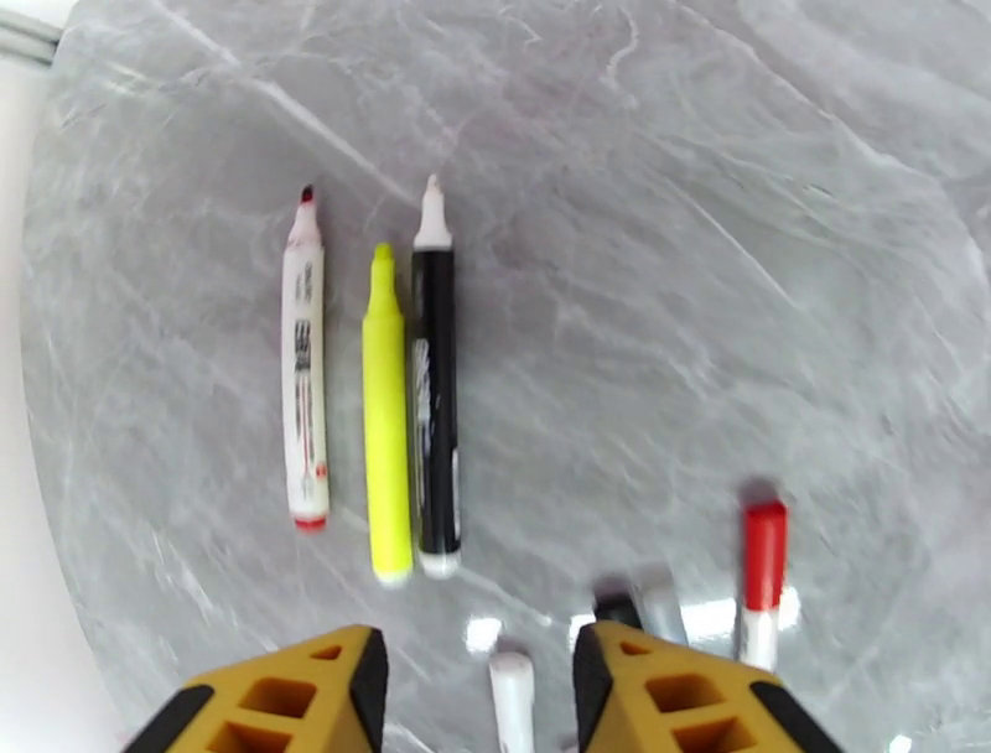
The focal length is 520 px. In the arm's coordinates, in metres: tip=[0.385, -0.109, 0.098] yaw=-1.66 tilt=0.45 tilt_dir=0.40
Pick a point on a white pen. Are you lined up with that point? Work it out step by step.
White pen: pixel (510, 700)
Spot straight below the gripper: (547, 506)
Error right in the picture ≈ -0.012 m
Error up in the picture ≈ -0.091 m
Picture right, in the arm's axes = (cos(yaw), sin(yaw)) = (cos(-1.66), sin(-1.66)) = (-0.089, -0.996)
Picture up, in the arm's axes = (-sin(yaw), cos(yaw)) = (0.996, -0.089)
Move = error right × picture right + error up × picture up = -0.012 × (-0.089, -0.996) + (-0.091) × (0.996, -0.089) = (-0.090, 0.020) m
Target = tip + move = (0.385, -0.109) + (-0.090, 0.020) = (0.295, -0.089) m
Length of the move = √((-0.090)² + 0.020²) = 0.092 m
Lined up (within 0.02 m)? 0.092 ≥ 0.02, so no
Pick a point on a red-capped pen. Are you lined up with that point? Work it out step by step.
Red-capped pen: pixel (764, 582)
Spot straight below the gripper: (547, 506)
Error right in the picture ≈ 0.081 m
Error up in the picture ≈ -0.025 m
Picture right, in the arm's axes = (cos(yaw), sin(yaw)) = (cos(-1.66), sin(-1.66)) = (-0.089, -0.996)
Picture up, in the arm's axes = (-sin(yaw), cos(yaw)) = (0.996, -0.089)
Move = error right × picture right + error up × picture up = 0.081 × (-0.089, -0.996) + (-0.025) × (0.996, -0.089) = (-0.032, -0.078) m
Target = tip + move = (0.385, -0.109) + (-0.032, -0.078) = (0.353, -0.187) m
Length of the move = √((-0.032)² + (-0.078)²) = 0.084 m
Lined up (within 0.02 m)? 0.084 ≥ 0.02, so no
